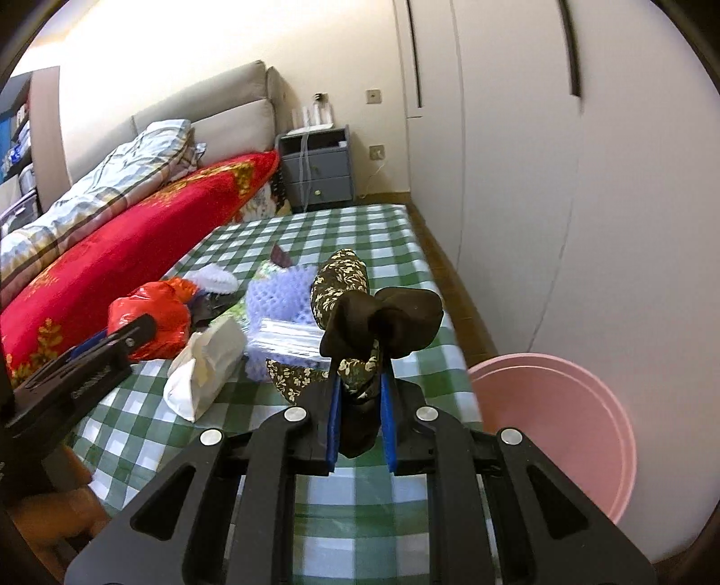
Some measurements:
Please tell me the depth of pixel (205, 229) as seen from the camera. -> around 60.9 cm
What's the 3D distance pixel (250, 114) to pixel (285, 186)? -> around 42.6 cm
Is the separation between pixel (503, 196) and the camera under 20 cm? (yes/no) -> no
Pixel (250, 114) or pixel (372, 328): which one is nearer the camera? -> pixel (372, 328)
